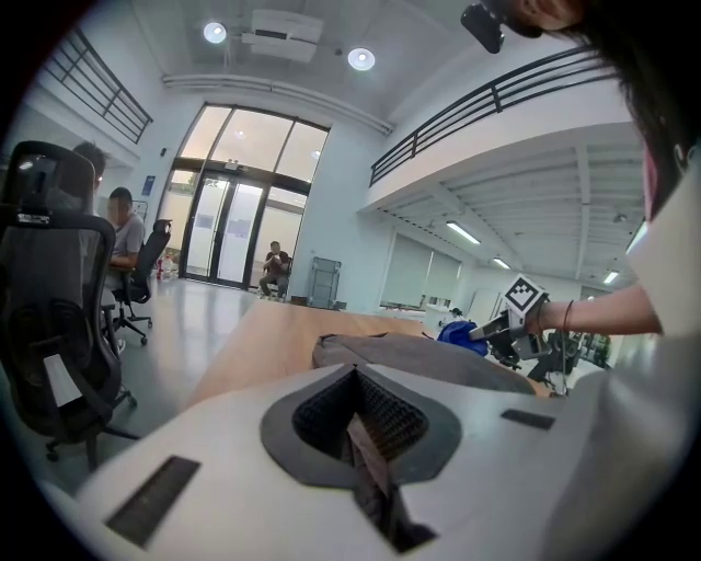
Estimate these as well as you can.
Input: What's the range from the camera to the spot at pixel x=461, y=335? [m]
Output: Roughly 0.35 m from the viewpoint.
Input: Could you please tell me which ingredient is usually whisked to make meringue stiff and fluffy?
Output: Egg whites, usually with sugar.
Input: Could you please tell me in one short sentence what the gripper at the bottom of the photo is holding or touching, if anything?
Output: It seems to have a thin strip of dark grey and brownish material between its jaws.
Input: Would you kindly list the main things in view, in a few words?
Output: Office chairs, people, wooden table, grey fabric item, glass doors, railings, ceiling lights.
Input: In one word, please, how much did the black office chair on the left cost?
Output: Unknown
